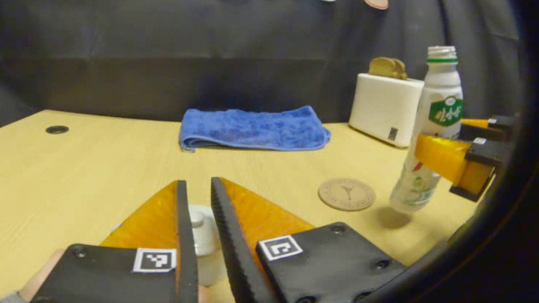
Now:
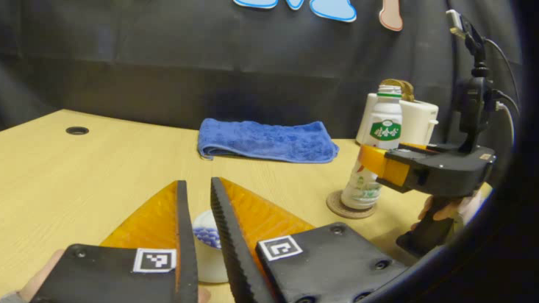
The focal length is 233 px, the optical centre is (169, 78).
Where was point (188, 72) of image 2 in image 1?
[166, 63]
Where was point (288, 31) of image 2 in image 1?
[267, 14]
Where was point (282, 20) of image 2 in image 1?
[259, 2]
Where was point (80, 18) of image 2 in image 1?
[54, 16]
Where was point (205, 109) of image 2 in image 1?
[187, 100]
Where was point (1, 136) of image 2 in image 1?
out of view
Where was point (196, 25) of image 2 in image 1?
[170, 14]
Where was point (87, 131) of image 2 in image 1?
[67, 129]
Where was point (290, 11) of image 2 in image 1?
out of view
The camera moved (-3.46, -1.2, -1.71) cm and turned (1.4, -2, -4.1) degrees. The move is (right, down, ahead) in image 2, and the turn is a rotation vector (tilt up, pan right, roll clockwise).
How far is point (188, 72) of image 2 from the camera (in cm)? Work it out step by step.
Same point in image 1: (166, 63)
Lens distortion: small
With the camera's turn undone = (166, 63) rotated by (-1.4, 2, 4.1) degrees = (175, 69)
Disparity in x = 175 - 188 = -13 px
Pixels from centre = 175 - 169 = 6 px
Depth = (focal length * move right - pixels from centre * move ahead) / disparity = (233 * (-3.46) - 6 * (-1.71)) / (-13) = (-806.18 - (-10.26)) / (-13) = -795.92 / (-13) = 61.2 cm
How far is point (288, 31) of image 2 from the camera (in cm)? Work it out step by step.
Same point in image 1: (267, 14)
Lens distortion: too large to triangulate
Depth by eye: about 54.0 cm
